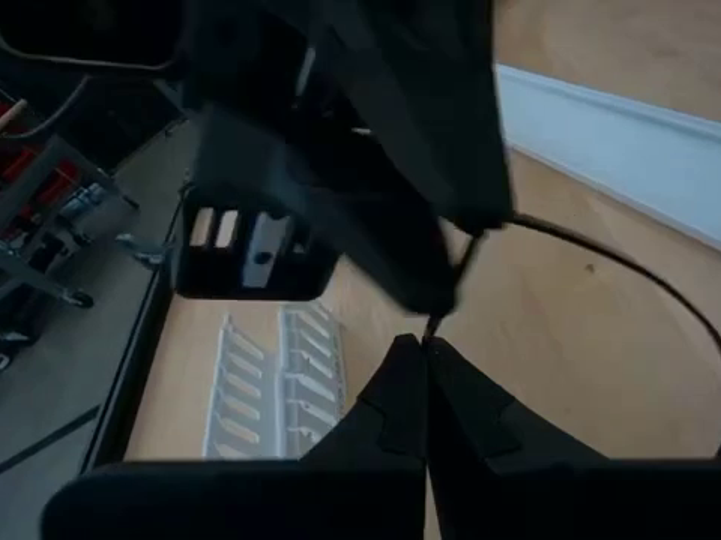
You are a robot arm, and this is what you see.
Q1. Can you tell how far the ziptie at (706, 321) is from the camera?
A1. 17.2 cm

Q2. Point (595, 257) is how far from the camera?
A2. 21.7 cm

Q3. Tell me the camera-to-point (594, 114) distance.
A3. 27.4 cm

